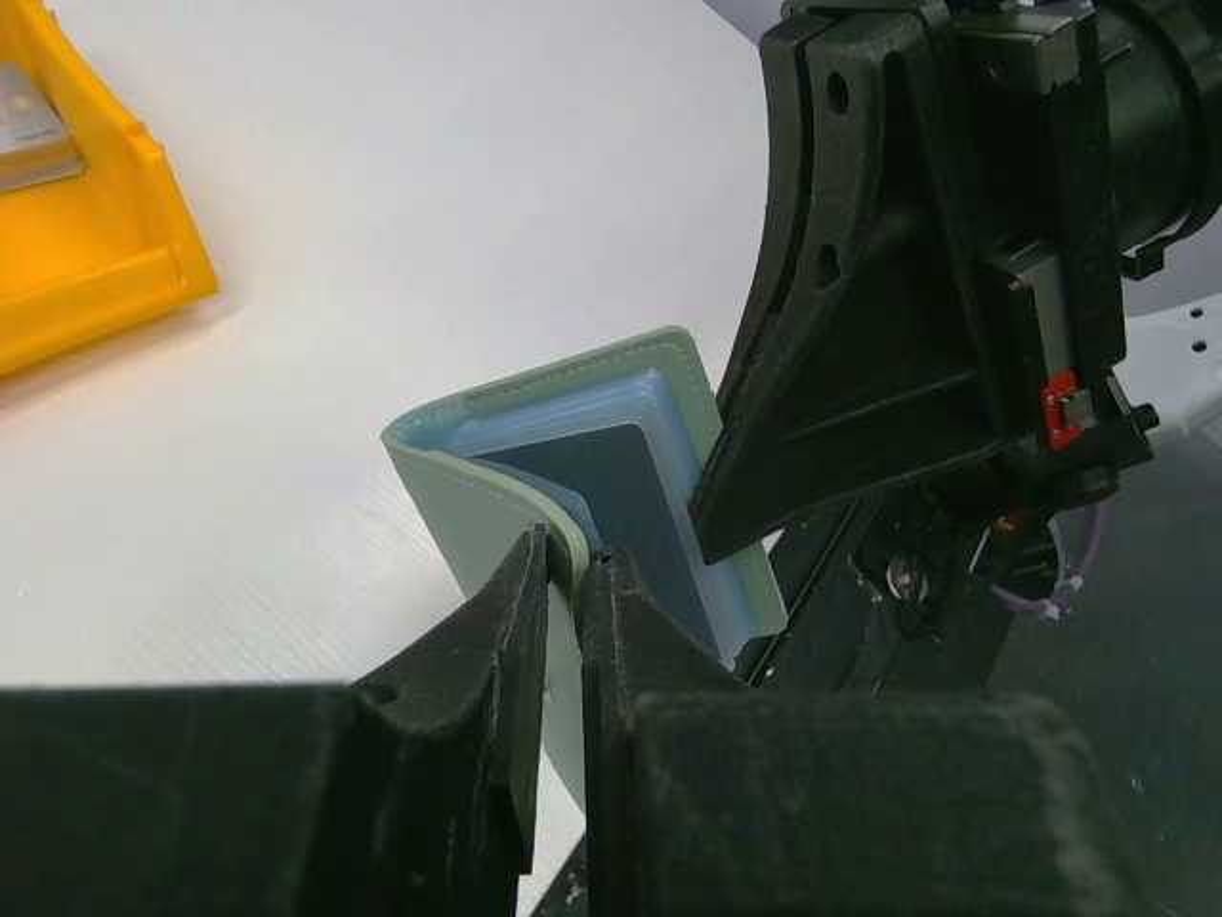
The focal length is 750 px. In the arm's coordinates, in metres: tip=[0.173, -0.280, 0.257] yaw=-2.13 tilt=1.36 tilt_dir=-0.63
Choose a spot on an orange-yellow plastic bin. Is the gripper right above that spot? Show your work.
Orange-yellow plastic bin: pixel (104, 220)
Going straight down, the gripper lands at: (584, 562)
Offset right in the picture ≈ -0.201 m
Offset up in the picture ≈ 0.244 m
Picture right, in the arm's axes = (cos(yaw), sin(yaw)) = (cos(-2.13), sin(-2.13)) = (-0.531, -0.848)
Picture up, in the arm's axes = (-sin(yaw), cos(yaw)) = (0.848, -0.531)
Move = offset right * picture right + offset up * picture up = -0.201 * (-0.531, -0.848) + 0.244 * (0.848, -0.531) = (0.314, 0.041) m
Goal = tip + move = (0.173, -0.280) + (0.314, 0.041) = (0.487, -0.239) m
Length of the move = sqrt(0.314^2 + 0.041^2) = 0.317 m
Lined up (within 0.02 m)? 0.317 >= 0.02, so no
